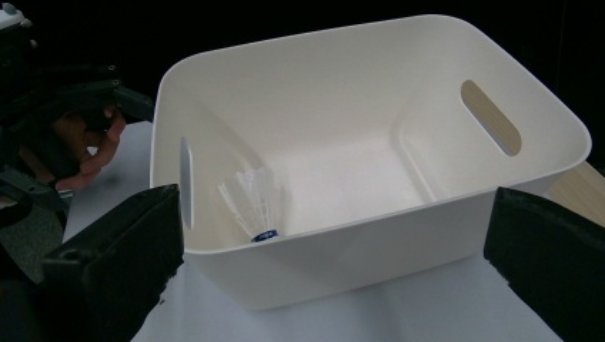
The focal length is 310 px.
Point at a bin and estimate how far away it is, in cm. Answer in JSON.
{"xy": [336, 91], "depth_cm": 32.3}
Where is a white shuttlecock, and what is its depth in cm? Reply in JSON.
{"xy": [254, 200], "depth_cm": 29.3}
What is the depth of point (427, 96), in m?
0.340
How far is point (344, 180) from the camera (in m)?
0.354
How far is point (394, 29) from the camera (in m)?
0.286
